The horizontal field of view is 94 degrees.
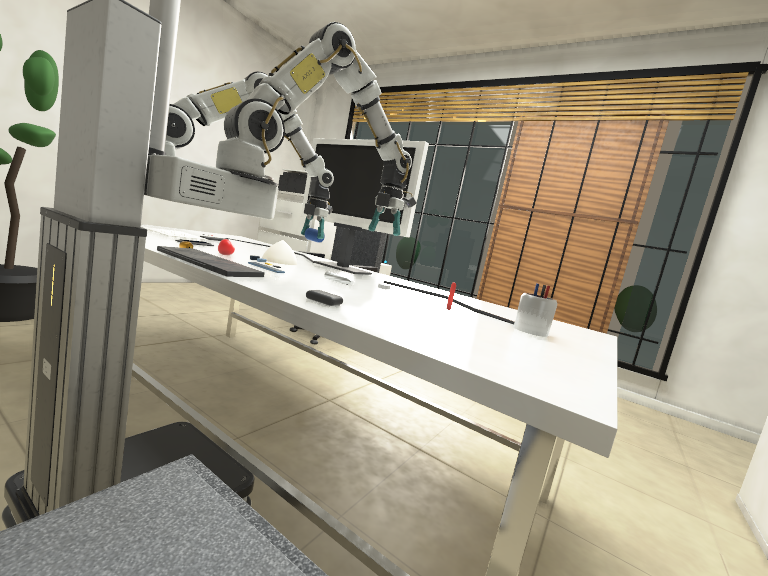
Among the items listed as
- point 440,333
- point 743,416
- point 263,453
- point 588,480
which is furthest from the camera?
point 743,416

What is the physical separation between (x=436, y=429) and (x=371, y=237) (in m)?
1.774

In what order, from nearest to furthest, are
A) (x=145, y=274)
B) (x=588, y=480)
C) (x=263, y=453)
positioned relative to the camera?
1. (x=263, y=453)
2. (x=588, y=480)
3. (x=145, y=274)

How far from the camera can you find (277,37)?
4.422 metres

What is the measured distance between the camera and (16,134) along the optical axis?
2.015 meters

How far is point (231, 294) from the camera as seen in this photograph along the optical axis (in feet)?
3.457

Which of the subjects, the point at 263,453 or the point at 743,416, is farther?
the point at 743,416

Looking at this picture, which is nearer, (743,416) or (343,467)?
(343,467)

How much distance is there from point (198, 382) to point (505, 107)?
3.664 meters

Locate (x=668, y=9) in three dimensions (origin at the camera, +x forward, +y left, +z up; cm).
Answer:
(277.1, -218.7, 214.1)

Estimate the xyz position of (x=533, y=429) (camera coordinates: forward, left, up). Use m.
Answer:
(0.630, -0.261, -0.247)

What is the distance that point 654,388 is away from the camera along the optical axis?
3.089 metres

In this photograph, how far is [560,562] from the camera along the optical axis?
1.253 m

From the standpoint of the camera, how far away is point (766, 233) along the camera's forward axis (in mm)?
2710

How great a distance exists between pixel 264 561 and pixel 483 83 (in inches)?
168.99

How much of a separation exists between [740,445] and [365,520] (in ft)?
9.936

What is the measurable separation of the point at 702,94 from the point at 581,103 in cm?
85.0

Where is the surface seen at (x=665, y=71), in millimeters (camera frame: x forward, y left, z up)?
(2948, -2303, 1771)

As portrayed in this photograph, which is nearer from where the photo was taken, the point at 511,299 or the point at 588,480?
the point at 588,480

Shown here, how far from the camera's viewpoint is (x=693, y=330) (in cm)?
294.5

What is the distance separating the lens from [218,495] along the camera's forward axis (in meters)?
0.582

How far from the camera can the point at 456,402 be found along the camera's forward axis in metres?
2.405

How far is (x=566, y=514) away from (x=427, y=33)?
420.9 cm
